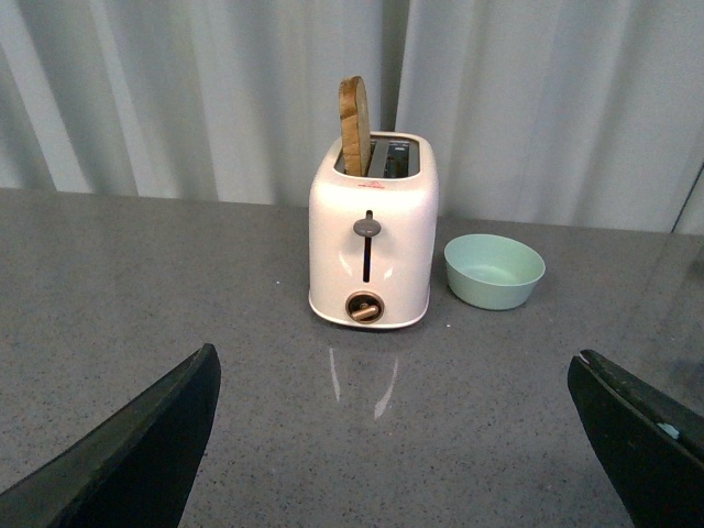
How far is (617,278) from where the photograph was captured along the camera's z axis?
591 millimetres

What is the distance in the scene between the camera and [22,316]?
499 millimetres

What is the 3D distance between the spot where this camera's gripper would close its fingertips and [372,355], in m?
0.356

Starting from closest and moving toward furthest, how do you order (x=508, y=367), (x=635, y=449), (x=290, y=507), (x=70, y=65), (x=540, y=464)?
(x=635, y=449)
(x=290, y=507)
(x=540, y=464)
(x=508, y=367)
(x=70, y=65)

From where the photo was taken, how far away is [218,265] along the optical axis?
59.8cm

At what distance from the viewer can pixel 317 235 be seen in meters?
0.430

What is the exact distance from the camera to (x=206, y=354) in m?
0.094

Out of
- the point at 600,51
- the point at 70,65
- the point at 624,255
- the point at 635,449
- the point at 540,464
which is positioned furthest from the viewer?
the point at 70,65

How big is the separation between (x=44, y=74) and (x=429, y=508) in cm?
81.1

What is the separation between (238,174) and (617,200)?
24.53 inches

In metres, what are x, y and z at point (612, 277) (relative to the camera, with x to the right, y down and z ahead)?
(0.355, 0.010, 0.594)

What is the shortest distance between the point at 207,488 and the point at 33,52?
0.710m

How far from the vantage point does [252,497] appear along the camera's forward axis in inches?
12.56

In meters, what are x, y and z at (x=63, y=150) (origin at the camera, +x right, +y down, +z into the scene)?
(-0.506, -0.211, 0.763)

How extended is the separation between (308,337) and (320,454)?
0.479ft

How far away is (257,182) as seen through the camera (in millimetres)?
751

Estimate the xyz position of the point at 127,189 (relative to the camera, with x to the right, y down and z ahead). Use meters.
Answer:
(-0.419, -0.150, 0.814)

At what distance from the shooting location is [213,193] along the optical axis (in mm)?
797

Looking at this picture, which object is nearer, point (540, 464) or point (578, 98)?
point (540, 464)

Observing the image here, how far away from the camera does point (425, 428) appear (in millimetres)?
375

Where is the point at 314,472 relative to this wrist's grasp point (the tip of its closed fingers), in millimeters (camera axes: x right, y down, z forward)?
(-38, 135, 237)

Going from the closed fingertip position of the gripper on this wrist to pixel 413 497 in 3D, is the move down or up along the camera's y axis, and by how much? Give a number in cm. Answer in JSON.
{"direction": "down", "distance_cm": 14.6}

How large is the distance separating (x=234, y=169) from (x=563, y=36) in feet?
1.728

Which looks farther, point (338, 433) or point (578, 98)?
point (578, 98)

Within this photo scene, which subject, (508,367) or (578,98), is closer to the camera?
(508,367)

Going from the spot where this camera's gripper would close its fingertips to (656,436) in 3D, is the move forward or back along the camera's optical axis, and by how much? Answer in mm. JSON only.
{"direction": "back", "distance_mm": 27}

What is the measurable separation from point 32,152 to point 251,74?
0.458 metres
